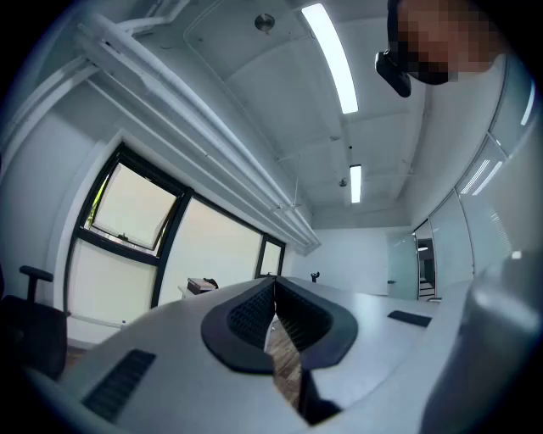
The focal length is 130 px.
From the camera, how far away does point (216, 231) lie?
5.798 ft

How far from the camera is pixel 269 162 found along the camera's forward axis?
2.254m

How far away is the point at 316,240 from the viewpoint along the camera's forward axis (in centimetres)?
347.2

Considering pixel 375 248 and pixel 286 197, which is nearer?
pixel 286 197

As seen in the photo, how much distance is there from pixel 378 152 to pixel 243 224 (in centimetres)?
303.5

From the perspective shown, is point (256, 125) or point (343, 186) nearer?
point (256, 125)

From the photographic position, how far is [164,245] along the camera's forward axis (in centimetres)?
109.1

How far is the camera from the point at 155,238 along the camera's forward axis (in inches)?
43.74

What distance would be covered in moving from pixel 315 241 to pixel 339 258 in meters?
0.870

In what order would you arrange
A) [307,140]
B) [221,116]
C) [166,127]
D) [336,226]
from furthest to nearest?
1. [336,226]
2. [307,140]
3. [221,116]
4. [166,127]

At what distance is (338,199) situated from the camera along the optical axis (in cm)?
368.9

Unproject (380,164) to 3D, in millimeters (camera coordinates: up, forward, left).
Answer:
(1159, 2231, -2402)

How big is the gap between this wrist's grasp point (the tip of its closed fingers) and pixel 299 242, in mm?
3537

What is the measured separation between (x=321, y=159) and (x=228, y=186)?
202.3 centimetres

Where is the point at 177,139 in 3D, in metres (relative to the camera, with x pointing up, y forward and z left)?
(0.765, 0.991, 0.941)

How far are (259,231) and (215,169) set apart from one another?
1.485m

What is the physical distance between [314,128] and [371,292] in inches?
155.06

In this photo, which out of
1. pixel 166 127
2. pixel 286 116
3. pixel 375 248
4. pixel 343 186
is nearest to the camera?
pixel 166 127

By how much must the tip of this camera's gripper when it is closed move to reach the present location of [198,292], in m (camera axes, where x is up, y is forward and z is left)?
(-0.573, 0.765, 0.617)

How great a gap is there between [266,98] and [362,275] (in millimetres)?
4361

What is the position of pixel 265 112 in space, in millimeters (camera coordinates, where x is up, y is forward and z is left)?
(1699, 1755, 118)

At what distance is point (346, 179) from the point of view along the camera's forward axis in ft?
8.279

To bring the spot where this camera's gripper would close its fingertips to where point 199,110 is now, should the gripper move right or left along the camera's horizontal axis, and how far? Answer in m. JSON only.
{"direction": "left", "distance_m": 0.531}

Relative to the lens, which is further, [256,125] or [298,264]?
[298,264]

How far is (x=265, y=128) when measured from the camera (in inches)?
79.73

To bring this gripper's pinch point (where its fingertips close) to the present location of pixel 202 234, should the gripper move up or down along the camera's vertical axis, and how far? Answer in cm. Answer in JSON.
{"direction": "down", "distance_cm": 19.2}

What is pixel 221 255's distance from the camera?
70.46 inches
